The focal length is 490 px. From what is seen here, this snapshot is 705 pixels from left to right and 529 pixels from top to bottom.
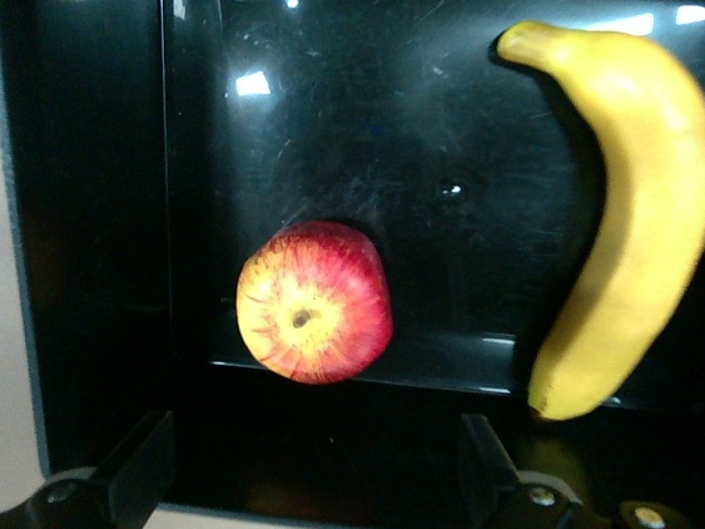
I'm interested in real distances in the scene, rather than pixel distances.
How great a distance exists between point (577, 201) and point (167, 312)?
225mm

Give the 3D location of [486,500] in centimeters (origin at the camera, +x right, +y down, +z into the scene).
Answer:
(3.3, 5.9, 12.1)

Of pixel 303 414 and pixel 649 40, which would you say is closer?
pixel 649 40

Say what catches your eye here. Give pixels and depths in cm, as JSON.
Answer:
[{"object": "banana", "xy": [625, 216], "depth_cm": 21.0}, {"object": "apple", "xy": [313, 302], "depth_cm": 19.8}, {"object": "box wall", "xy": [94, 203], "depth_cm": 19.8}]

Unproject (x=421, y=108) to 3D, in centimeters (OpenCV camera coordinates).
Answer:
(3.3, -7.5, 23.3)

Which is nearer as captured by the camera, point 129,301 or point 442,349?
point 129,301

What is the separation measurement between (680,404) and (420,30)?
0.24 meters

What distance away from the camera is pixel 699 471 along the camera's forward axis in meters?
0.23

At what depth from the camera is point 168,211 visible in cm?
25.7

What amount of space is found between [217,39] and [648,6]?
19.7 cm

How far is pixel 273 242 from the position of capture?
207mm

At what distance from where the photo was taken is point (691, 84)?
192 mm

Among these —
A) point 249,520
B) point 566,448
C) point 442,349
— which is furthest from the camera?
point 442,349

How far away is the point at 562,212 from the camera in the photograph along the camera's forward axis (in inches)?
9.54

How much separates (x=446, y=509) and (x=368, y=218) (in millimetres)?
138

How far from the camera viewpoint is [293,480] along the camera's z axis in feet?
0.69

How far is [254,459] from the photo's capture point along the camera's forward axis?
220 mm

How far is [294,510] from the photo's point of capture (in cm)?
19.7
